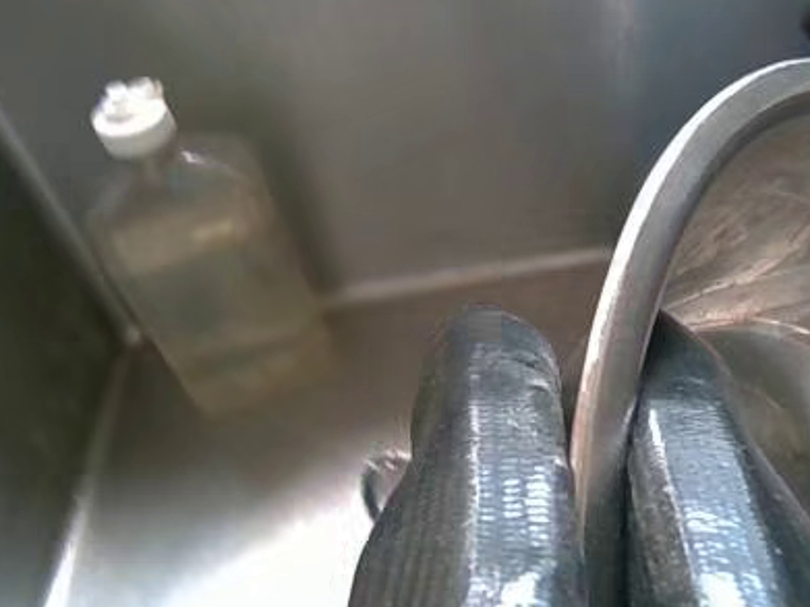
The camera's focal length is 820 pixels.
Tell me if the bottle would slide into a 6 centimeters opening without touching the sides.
no
